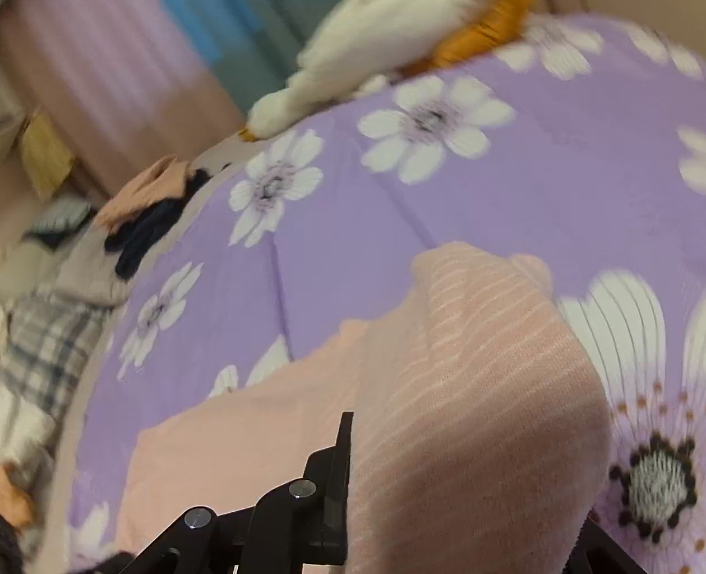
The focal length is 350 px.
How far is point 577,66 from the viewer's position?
392mm

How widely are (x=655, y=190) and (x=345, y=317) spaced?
291 millimetres

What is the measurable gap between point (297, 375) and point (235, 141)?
3.537 ft

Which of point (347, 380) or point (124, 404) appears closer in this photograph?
point (347, 380)

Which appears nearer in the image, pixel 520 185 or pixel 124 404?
pixel 520 185

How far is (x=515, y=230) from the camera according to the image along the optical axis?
0.25 meters

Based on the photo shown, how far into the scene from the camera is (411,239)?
311 mm

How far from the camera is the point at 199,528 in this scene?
0.06 m

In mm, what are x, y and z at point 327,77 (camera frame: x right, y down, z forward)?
(-61, -441, 628)

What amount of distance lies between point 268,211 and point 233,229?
0.334ft

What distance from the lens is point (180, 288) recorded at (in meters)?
0.59

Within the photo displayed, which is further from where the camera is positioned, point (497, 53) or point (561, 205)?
point (497, 53)

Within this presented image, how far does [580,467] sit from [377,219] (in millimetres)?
338

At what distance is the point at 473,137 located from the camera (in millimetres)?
395

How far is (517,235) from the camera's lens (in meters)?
0.25

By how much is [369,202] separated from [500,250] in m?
0.20

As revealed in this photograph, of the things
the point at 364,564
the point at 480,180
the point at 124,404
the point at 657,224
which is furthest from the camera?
the point at 124,404

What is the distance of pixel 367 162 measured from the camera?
1.546ft

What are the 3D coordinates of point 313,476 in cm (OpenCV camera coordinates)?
(-1.1, 4.8, 7.8)

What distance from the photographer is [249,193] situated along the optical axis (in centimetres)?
61.8

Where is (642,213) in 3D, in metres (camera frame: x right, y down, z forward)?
(0.219, -0.067, 0.193)

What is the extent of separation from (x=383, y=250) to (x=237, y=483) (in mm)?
233

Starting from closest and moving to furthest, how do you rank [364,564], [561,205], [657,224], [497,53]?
[364,564] → [657,224] → [561,205] → [497,53]
